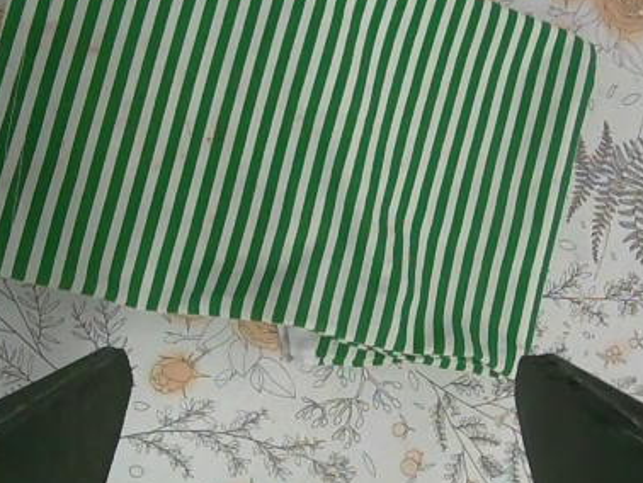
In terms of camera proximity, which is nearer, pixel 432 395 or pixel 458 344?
pixel 458 344

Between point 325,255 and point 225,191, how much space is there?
0.054 m

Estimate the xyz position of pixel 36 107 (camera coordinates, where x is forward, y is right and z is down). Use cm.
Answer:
(28.2, -11.9, -5.6)

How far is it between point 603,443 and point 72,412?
9.0 cm

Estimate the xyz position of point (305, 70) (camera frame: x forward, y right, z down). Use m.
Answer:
(0.314, -0.007, -0.079)

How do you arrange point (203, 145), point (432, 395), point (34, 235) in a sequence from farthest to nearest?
point (432, 395) > point (203, 145) > point (34, 235)

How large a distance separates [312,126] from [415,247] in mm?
76

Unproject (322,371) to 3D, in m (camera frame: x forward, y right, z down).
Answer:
(0.322, 0.000, 0.064)

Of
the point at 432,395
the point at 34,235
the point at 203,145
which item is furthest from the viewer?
the point at 432,395

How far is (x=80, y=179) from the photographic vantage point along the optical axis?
288 millimetres

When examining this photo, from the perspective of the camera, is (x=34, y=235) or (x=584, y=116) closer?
(x=34, y=235)

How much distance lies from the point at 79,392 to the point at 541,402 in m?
0.091

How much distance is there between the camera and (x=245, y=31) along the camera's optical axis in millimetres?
311

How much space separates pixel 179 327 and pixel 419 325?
11.2 cm

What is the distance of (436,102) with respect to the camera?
33.3 centimetres

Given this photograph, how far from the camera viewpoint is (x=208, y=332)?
12.26 inches

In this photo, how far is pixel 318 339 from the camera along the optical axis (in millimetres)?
310

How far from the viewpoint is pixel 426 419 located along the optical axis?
0.332m

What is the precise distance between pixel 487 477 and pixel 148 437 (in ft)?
0.570

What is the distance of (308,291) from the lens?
0.992 feet

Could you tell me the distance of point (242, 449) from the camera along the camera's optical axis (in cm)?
31.2

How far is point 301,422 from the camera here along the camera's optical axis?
1.045 feet
